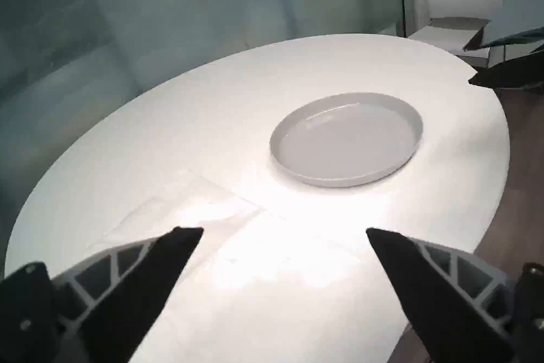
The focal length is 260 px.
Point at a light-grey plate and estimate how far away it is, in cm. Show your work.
Position in the image: (343, 139)
Opposite edges: (270, 146), (422, 133)
Size in pixels = sqrt((422 - 270)^2 + (146 - 133)^2) = 153 px
Real size: about 18.1 cm
Depth = focal length * real size / size in pixels = 260 * 18.1 / 153 = 30.8 cm
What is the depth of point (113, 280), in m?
0.066
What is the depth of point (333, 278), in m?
0.201
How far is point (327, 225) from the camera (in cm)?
24.2
